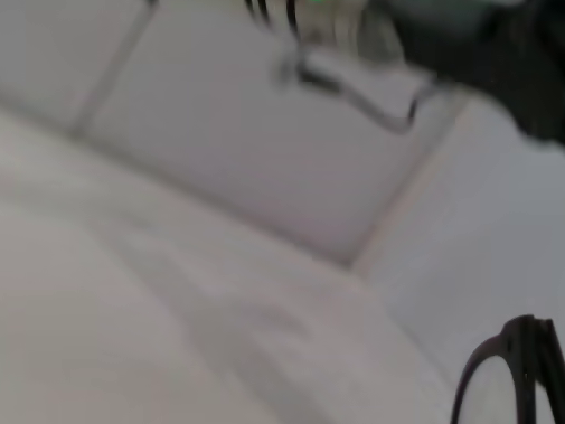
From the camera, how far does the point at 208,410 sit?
14.98 inches

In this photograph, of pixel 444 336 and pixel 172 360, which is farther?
pixel 444 336

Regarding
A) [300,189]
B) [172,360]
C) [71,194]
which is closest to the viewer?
[172,360]

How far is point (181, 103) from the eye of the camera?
647mm

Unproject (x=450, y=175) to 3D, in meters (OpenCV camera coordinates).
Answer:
(0.186, -0.041, 0.741)

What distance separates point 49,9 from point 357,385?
40.0 cm

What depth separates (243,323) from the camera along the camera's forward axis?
52.1cm

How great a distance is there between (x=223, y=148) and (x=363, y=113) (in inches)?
6.12

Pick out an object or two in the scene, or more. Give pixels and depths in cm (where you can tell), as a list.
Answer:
- tiled wall (235,162): 69.1 cm
- glasses (516,402)

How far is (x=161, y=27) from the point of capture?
2.007 feet

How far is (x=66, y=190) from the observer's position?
55.8 centimetres

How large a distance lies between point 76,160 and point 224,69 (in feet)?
0.520

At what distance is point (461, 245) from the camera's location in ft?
2.293

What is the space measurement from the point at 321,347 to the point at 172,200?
0.220 meters

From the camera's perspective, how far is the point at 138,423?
33.2 centimetres

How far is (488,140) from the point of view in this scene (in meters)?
0.715

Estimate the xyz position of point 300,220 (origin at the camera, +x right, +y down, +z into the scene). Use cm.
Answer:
(2.0, 1.0, 74.5)

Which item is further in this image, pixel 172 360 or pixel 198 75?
pixel 198 75
